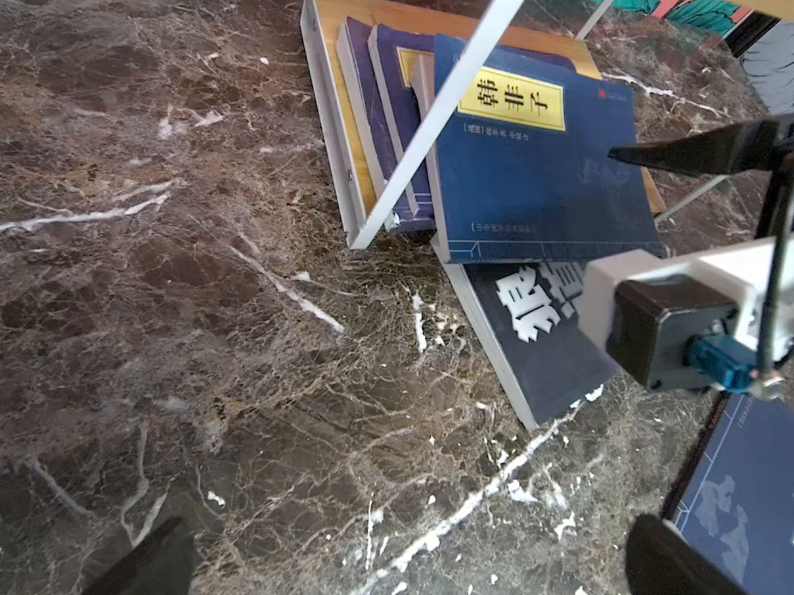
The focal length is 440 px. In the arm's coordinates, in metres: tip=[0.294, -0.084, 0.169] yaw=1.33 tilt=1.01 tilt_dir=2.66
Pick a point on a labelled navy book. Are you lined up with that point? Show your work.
Labelled navy book: at (521, 302)
Going straight down, the gripper lands at: (292, 545)
Gap right in the image ≈ 0.145 m
Gap up in the image ≈ 0.145 m
Image right, in the arm's axes = (cos(yaw), sin(yaw)) = (cos(1.33), sin(1.33)) = (0.238, 0.971)
Image up, in the arm's axes = (-sin(yaw), cos(yaw)) = (-0.971, 0.238)
Move = gap right × image right + gap up × image up = 0.145 × (0.238, 0.971) + 0.145 × (-0.971, 0.238) = (-0.106, 0.175) m
Target = tip + move = (0.294, -0.084) + (-0.106, 0.175) = (0.188, 0.091) m
Distance to move = √((-0.106)² + 0.175²) = 0.205 m
Lined up (within 0.02 m)? 0.205 ≥ 0.02, so no
